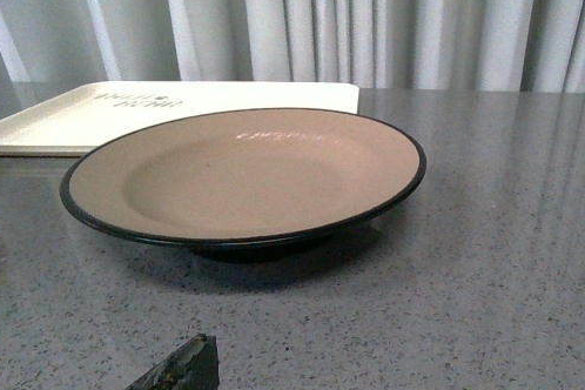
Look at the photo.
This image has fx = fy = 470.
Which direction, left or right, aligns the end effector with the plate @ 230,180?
Left
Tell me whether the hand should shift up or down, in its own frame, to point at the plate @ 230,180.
Down
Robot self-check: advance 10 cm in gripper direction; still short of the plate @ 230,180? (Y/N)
Y
